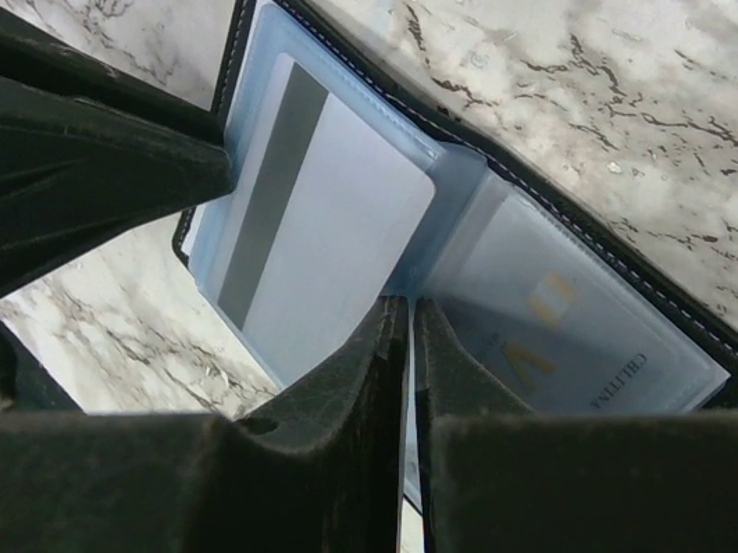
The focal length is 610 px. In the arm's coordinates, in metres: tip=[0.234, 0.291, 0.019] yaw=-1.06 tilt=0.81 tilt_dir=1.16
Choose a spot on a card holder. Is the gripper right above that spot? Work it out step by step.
Card holder: pixel (382, 203)
Going straight down, the gripper lands at: (429, 300)
Offset right in the image: about -0.005 m
Offset up in the image: about 0.027 m
Image right, in the arm's axes = (cos(yaw), sin(yaw)) = (cos(-1.06), sin(-1.06)) = (0.489, -0.872)
Image up, in the arm's axes = (-sin(yaw), cos(yaw)) = (0.872, 0.489)
Move = offset right * image right + offset up * image up = -0.005 * (0.489, -0.872) + 0.027 * (0.872, 0.489) = (0.021, 0.018) m
New position = tip + move = (0.234, 0.291) + (0.021, 0.018) = (0.255, 0.309) m
Length of the move = sqrt(0.021^2 + 0.018^2) = 0.028 m
Lined up (within 0.02 m)? 0.028 >= 0.02, so no
